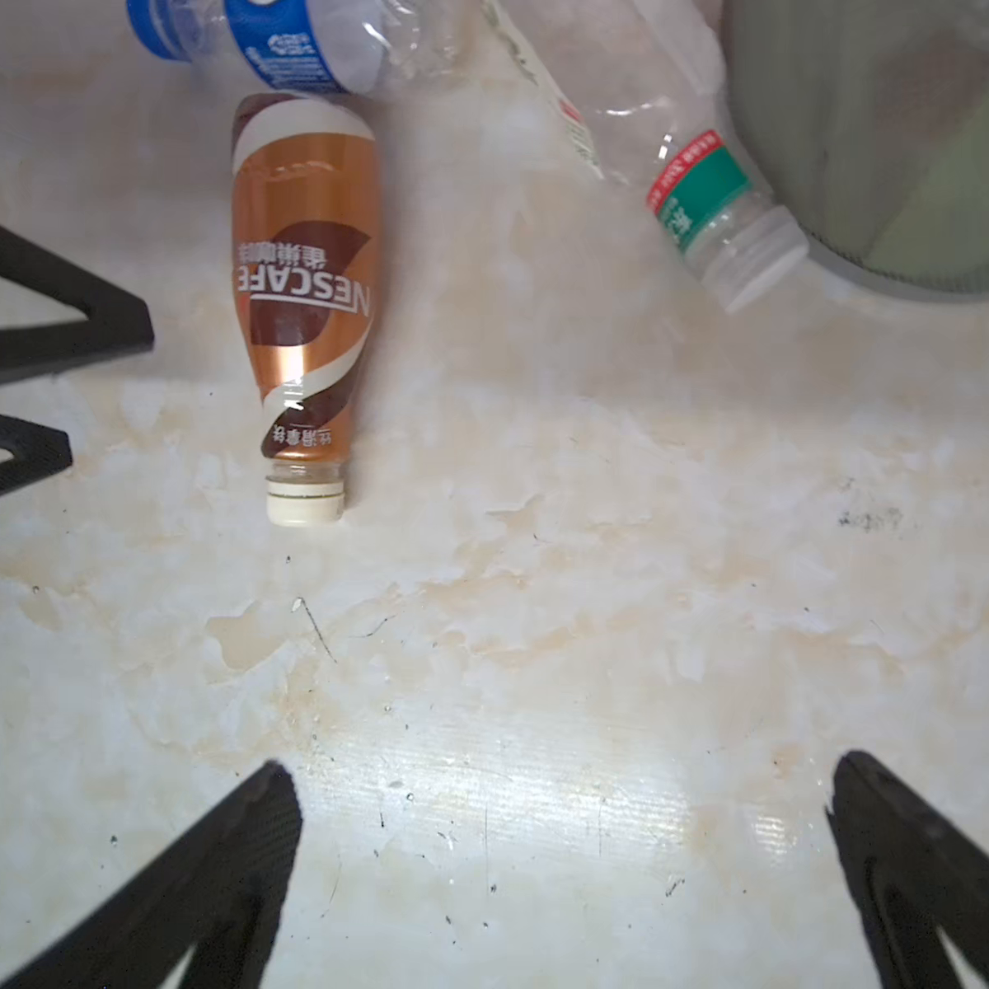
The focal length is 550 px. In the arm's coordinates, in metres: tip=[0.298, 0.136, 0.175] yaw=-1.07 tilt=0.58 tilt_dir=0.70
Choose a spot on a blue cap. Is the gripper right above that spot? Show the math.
Blue cap: at (154, 35)
Where the gripper would land: (603, 622)
Offset right in the image ~ -0.208 m
Offset up in the image ~ 0.263 m
Image right, in the arm's axes = (cos(yaw), sin(yaw)) = (cos(-1.07), sin(-1.07)) = (0.480, -0.877)
Image up, in the arm's axes = (-sin(yaw), cos(yaw)) = (0.877, 0.480)
Move = offset right * image right + offset up * image up = -0.208 * (0.480, -0.877) + 0.263 * (0.877, 0.480) = (0.131, 0.309) m
Goal = tip + move = (0.298, 0.136) + (0.131, 0.309) = (0.429, 0.445) m
Length of the move = sqrt(0.131**2 + 0.309**2) = 0.336 m
Lined up (within 0.02 m)? 0.336 >= 0.02, so no
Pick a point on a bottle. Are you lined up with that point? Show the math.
Bottle: at (621, 59)
Where the gripper would land: (603, 622)
Offset right in the image ~ 0.014 m
Offset up in the image ~ 0.208 m
Image right, in the arm's axes = (cos(yaw), sin(yaw)) = (cos(-1.07), sin(-1.07)) = (0.480, -0.877)
Image up, in the arm's axes = (-sin(yaw), cos(yaw)) = (0.877, 0.480)
Move = offset right * image right + offset up * image up = 0.014 * (0.480, -0.877) + 0.208 * (0.877, 0.480) = (0.189, 0.088) m
Goal = tip + move = (0.298, 0.136) + (0.189, 0.088) = (0.487, 0.224) m
Length of the move = sqrt(0.189**2 + 0.088**2) = 0.208 m
Lined up (within 0.02 m)? 0.208 >= 0.02, so no
